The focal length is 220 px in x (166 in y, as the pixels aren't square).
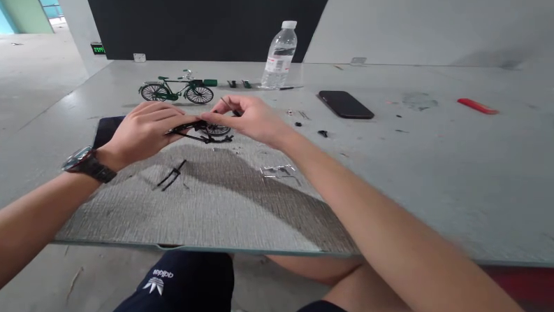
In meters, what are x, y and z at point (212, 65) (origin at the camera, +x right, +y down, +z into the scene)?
(-0.208, -0.423, 0.694)

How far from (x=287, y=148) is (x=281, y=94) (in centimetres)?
37.7

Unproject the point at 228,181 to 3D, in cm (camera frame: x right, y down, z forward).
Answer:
(-7.2, 5.3, 34.6)

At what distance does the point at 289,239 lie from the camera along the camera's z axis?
0.310 m

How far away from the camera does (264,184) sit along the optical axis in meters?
0.361

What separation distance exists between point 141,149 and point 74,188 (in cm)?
9.5

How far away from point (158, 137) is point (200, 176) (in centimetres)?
12.0

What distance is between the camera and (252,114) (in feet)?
1.001

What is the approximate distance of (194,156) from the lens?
14.34 inches

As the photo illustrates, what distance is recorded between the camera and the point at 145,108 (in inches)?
9.86

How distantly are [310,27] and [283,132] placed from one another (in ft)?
2.491

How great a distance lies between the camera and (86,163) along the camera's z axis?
216mm

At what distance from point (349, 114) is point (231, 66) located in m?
0.425

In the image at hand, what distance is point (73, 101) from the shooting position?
1.311 feet

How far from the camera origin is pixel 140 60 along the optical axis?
2.207ft

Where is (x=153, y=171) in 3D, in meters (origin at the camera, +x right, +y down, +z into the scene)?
(-0.189, 0.039, 0.319)

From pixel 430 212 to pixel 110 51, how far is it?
3.342 feet

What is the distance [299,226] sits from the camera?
0.329 metres
